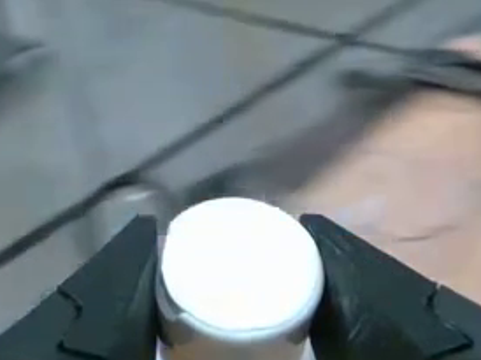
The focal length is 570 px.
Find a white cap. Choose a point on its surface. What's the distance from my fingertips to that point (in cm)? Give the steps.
Where the fingertips would meet: at (224, 235), depth ≈ 11.0 cm
White cap: at (239, 294), depth ≈ 8.7 cm
Ahead = object depth − fingertip depth = 8.7 − 11.0 = -2.3 cm
Right of the fingertips ≈ 0.0 cm
Down from the fingertips ≈ 0.5 cm
Distance = √(ahead² + right² + down²) = √((-2.3)² + 0.0² + 0.5²) = 2.4 cm
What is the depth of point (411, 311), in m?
0.068
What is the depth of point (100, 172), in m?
2.212
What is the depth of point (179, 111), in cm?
256.0
